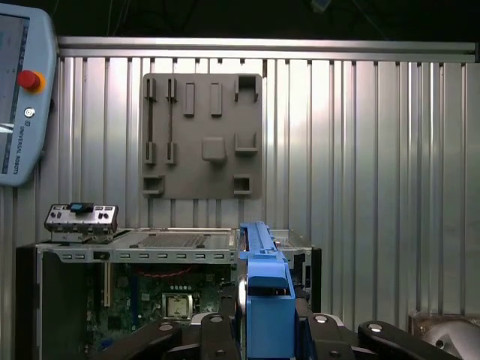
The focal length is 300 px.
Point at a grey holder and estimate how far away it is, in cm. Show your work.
Position in the image: (193, 123)
Endpoints: (202, 74), (202, 198)
Span in pixels = 198 - 74 = 124 px
True span: about 21.4 cm
Distance = focal length * true span / span in pixels = 300 * 21.4 / 124 = 51.8 cm
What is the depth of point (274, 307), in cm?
12.5
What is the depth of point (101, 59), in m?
0.519
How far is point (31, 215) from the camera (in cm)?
51.5
